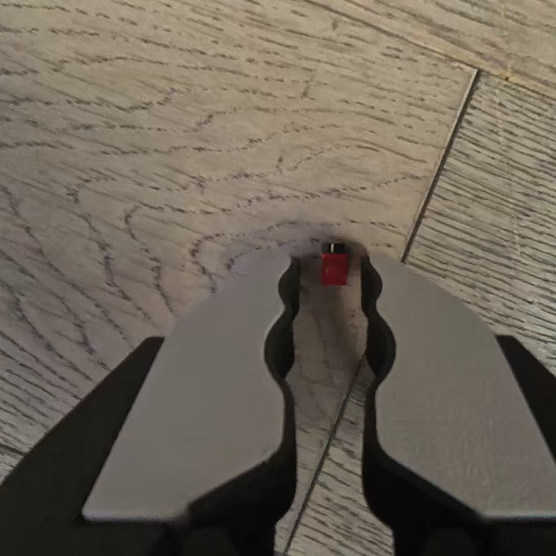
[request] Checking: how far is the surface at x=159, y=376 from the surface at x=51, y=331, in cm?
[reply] ~8.7 cm
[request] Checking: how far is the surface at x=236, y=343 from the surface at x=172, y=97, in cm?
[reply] ~9.2 cm
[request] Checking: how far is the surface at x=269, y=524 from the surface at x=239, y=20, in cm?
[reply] ~13.9 cm
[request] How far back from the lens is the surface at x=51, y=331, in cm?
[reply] Estimated at 16.0 cm.
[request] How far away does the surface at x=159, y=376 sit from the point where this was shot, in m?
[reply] Somewhere near 0.088 m.
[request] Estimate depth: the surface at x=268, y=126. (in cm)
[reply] About 14.7 cm from the camera.
